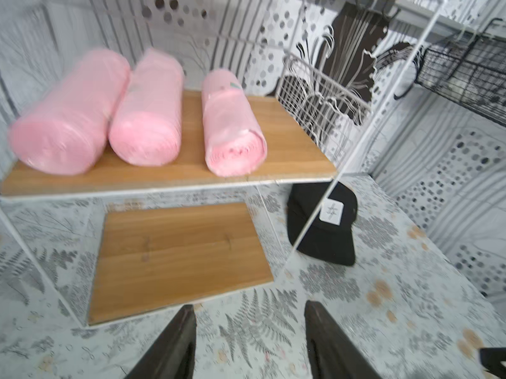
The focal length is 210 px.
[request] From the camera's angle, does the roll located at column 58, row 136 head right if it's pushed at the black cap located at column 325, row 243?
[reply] yes
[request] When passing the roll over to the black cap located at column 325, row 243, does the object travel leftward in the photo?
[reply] no
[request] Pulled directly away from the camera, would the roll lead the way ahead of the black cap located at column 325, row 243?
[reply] no
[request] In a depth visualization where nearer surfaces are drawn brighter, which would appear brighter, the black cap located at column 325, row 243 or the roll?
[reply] the roll
